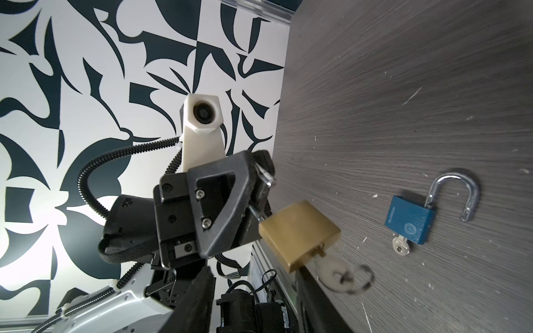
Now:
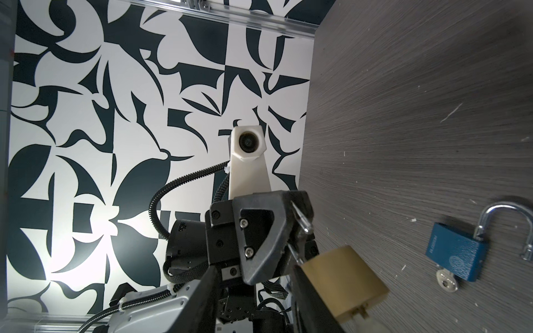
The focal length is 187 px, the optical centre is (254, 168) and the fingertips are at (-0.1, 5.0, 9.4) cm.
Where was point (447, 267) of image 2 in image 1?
[402, 234]
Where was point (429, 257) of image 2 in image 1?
[387, 226]
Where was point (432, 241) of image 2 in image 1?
[390, 212]
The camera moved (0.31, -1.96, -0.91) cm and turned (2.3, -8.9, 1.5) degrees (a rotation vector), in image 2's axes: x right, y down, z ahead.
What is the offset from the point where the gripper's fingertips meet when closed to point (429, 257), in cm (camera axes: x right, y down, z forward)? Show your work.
Match in image 1: (387, 226)
Lens distortion: small, but non-square pixels can throw off triangulation
Estimated depth ≈ 18.9 cm
Right of the camera ≈ 17.7 cm
Down from the camera ≈ 8.4 cm
Offset = (right, down, depth) - fingertips = (17.7, 8.4, 18.9) - (-0.1, 5.0, 9.4) = (17.8, 3.4, 9.5) cm
Would the fingertips close on that exact spot? no
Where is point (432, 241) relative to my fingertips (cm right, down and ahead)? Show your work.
Match in image 1: (390, 212)
Lens distortion: small, but non-square pixels can throw off triangulation
Estimated depth ≈ 18.9 cm
Right of the camera ≈ 18.1 cm
Down from the camera ≈ 6.8 cm
Offset = (right, down, depth) - fingertips = (18.1, 6.8, 18.9) - (-0.1, 5.0, 9.4) = (18.2, 1.8, 9.5) cm
Would the fingertips close on that exact spot? no
